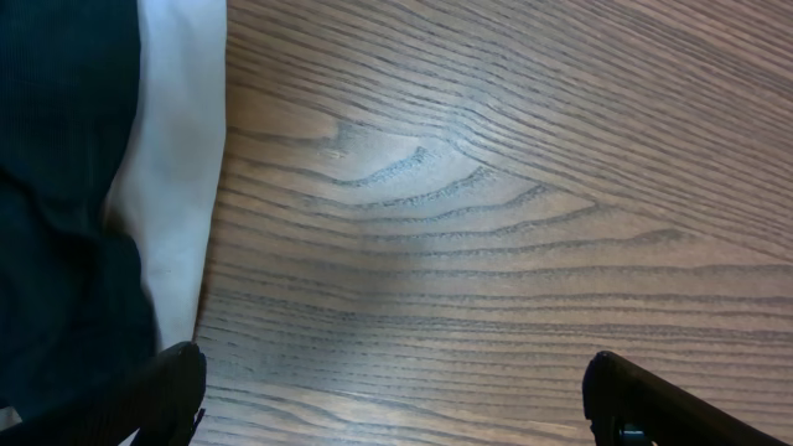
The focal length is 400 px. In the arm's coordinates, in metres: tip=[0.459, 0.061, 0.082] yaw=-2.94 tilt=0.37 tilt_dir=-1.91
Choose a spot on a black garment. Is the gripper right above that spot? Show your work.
Black garment: pixel (62, 186)
Going straight down, the gripper lands at: (357, 271)
Gap right in the picture: about -0.095 m
Gap up in the picture: about 0.040 m
Picture right, in the arm's axes = (cos(yaw), sin(yaw)) = (cos(-2.94), sin(-2.94)) = (-0.980, -0.200)
Picture up, in the arm's axes = (-sin(yaw), cos(yaw)) = (0.200, -0.980)
Move = gap right * picture right + gap up * picture up = -0.095 * (-0.980, -0.200) + 0.040 * (0.200, -0.980) = (0.101, -0.020) m
Target = tip + move = (0.459, 0.061) + (0.101, -0.020) = (0.560, 0.041) m
Length of the move = sqrt(0.101^2 + (-0.020)^2) = 0.103 m
Lined up (within 0.02 m)? 0.103 >= 0.02, so no
